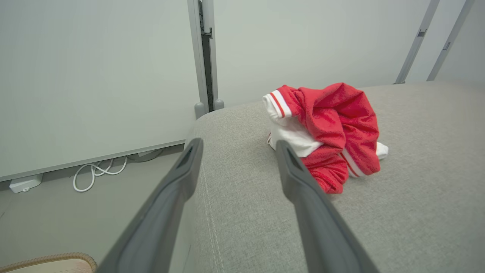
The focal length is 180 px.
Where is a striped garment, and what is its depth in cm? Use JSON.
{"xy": [333, 129], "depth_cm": 21.8}
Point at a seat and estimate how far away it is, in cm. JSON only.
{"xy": [417, 209], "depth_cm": 20.6}
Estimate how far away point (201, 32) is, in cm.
59.2
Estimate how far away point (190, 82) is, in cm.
66.4
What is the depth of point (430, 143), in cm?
29.7
